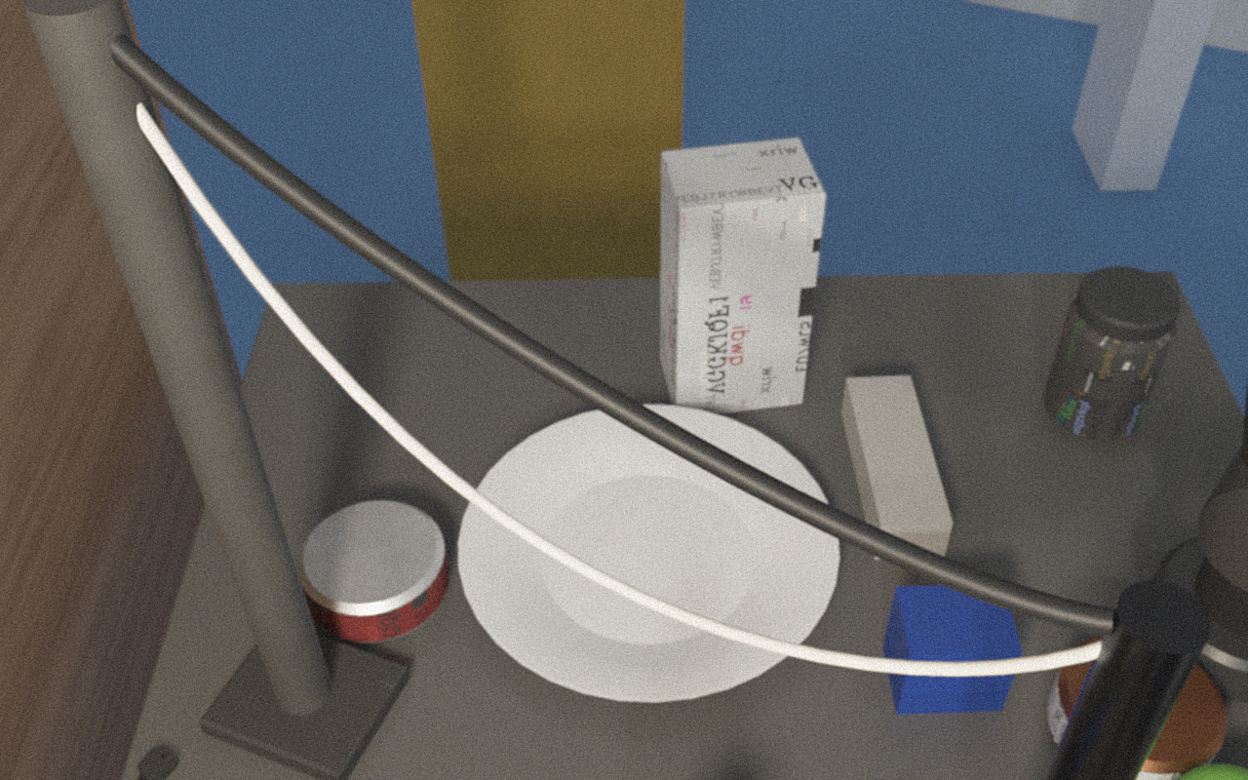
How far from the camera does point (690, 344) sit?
0.828 metres

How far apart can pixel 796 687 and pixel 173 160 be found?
44.4cm

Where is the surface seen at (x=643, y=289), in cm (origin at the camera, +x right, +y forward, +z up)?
(1.4, 97.4, 7.6)

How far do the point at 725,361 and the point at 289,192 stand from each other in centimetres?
44.6

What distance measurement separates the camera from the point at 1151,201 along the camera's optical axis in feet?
8.611

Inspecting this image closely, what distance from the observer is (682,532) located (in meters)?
0.797

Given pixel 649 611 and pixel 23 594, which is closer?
pixel 23 594

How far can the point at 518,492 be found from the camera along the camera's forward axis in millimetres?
810

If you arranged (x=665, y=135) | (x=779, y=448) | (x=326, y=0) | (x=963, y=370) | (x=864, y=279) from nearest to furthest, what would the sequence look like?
1. (x=779, y=448)
2. (x=963, y=370)
3. (x=864, y=279)
4. (x=665, y=135)
5. (x=326, y=0)

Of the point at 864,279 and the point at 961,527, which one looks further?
the point at 864,279

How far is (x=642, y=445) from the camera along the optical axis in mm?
841

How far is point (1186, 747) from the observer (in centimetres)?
65.1

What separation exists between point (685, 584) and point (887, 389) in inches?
7.68

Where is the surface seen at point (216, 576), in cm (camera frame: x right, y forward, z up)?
(-24.7, 78.3, -11.3)

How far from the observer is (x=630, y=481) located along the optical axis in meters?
0.828

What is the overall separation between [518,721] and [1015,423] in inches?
15.44

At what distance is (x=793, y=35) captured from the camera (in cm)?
313.7
